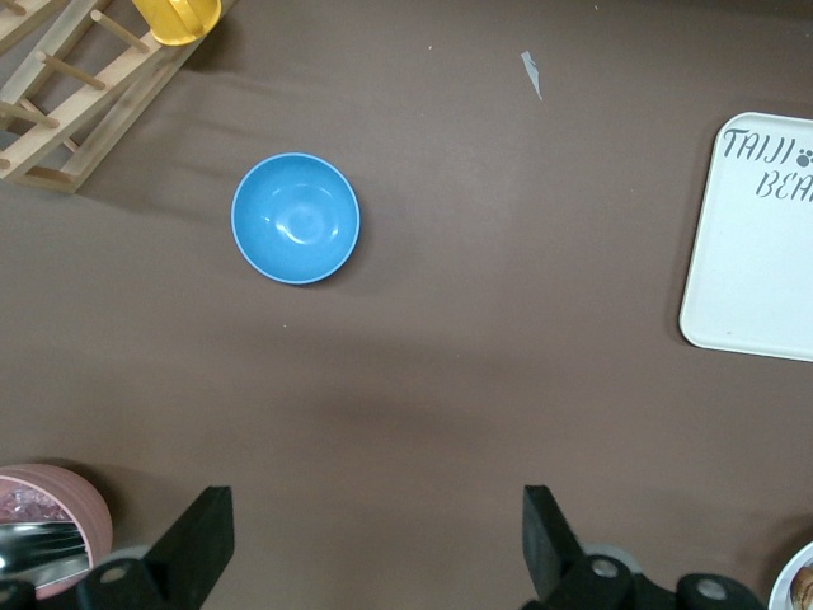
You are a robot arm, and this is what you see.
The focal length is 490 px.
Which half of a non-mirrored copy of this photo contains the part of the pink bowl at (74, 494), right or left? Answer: Left.
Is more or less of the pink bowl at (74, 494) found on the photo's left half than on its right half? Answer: More.
